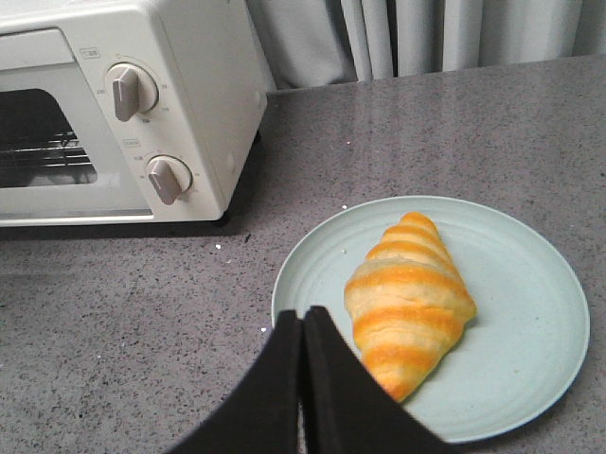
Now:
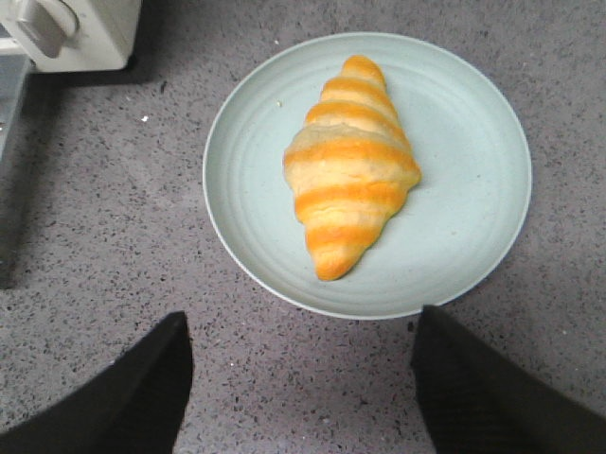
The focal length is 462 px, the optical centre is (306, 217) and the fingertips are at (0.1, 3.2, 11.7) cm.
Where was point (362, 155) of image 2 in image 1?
[416, 280]
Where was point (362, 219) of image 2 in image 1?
[417, 341]
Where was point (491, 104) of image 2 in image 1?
[542, 253]
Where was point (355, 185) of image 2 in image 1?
[410, 308]
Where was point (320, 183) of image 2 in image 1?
[377, 305]
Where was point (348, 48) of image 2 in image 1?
[405, 208]
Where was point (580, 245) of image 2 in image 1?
out of view
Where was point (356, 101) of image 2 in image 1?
[411, 241]
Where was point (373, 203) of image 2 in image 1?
[428, 327]
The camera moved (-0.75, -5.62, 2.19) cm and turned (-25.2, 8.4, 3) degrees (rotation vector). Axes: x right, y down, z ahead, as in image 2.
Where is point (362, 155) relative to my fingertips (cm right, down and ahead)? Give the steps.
Match in image 1: (416, 280)
Lens distortion: small
Without the rotation = (416, 280) rotated by (25.2, -8.4, -3) degrees = (346, 68)
Shift in y = 68 - 155 = -87 px
Pixels from centre = 68 - 217 = -149 px
Depth = (focal length × move down - pixels from centre × move ahead) / shift = (462 × (-5.62) - (-149) × 2.19) / (-87) = (-2596.44 - (-326.31)) / (-87) = -2270.13 / (-87) = 26.1 cm
Right of the camera = (x - centre x) × depth / focal length = (362 - 306) × 26.1 / 462 = 3.2 cm
Down from the camera = (y - centre y) × depth / focal length = (155 - 217) × 26.1 / 462 = -3.5 cm
Offset = (right, down, depth) - fingertips = (3.2, -3.5, 26.1) - (0.1, 3.2, 11.7) = (3.1, -6.7, 14.4) cm
If I closed now, would that point be between the fingertips? no
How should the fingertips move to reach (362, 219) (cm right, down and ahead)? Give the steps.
Match in image 1: (417, 341)
Lens distortion: small
Without the rotation = (417, 341) rotated by (25.2, -8.4, -3) degrees = (346, 129)
Shift in y = 129 - 219 = -90 px
Pixels from centre = 129 - 217 = -88 px
Depth = (focal length × move down - pixels from centre × move ahead) / shift = (462 × (-5.62) - (-88) × 2.19) / (-90) = (-2596.44 - (-192.72)) / (-90) = -2403.72 / (-90) = 26.7 cm
Right of the camera = (x - centre x) × depth / focal length = (362 - 306) × 26.7 / 462 = 3.2 cm
Down from the camera = (y - centre y) × depth / focal length = (219 - 217) × 26.7 / 462 = 0.1 cm
Offset = (right, down, depth) - fingertips = (3.2, 0.1, 26.7) - (0.1, 3.2, 11.7) = (3.1, -3.1, 15.0) cm
If I closed now, would that point be between the fingertips? no
